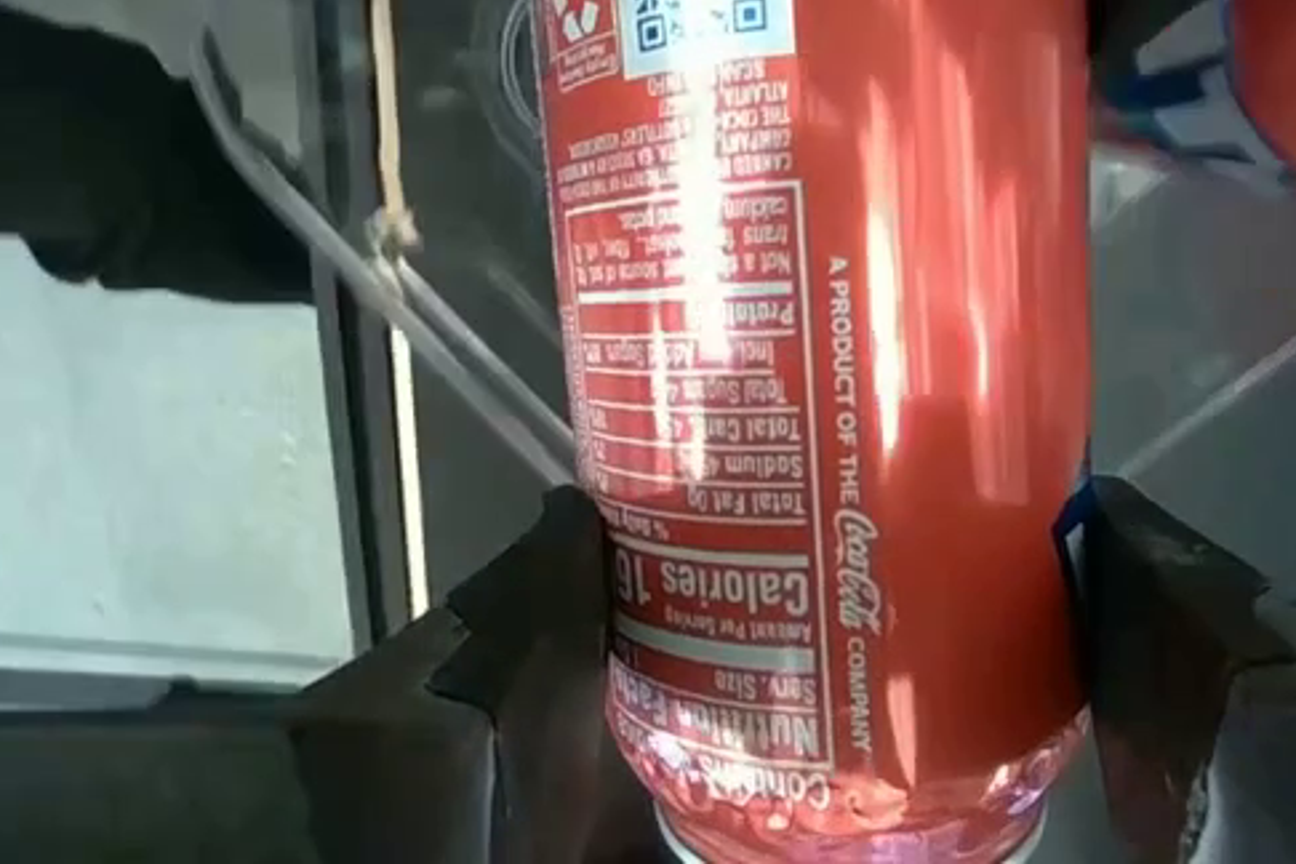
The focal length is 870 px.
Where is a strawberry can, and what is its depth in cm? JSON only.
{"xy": [822, 305], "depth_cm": 7.4}
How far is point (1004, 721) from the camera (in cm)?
8.0
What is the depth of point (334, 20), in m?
0.21
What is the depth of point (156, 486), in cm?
109.5
